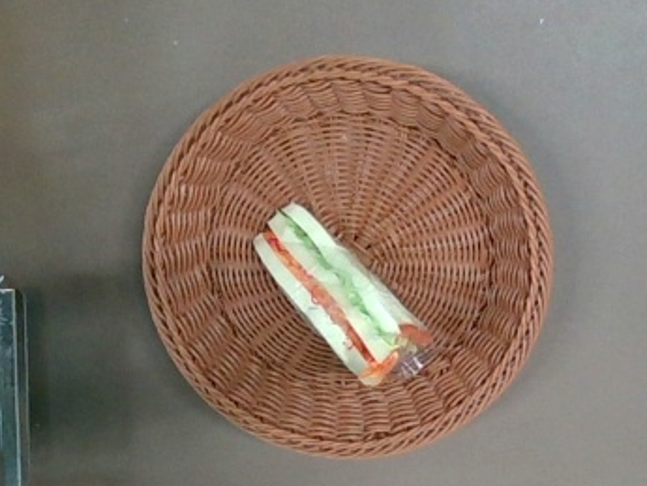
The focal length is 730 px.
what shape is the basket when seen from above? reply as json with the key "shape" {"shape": "round"}
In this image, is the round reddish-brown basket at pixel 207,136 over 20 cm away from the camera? Yes.
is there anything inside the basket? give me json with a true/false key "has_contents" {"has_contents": true}
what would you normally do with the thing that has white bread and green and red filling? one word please eat
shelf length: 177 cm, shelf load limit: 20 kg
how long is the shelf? 177 cm long
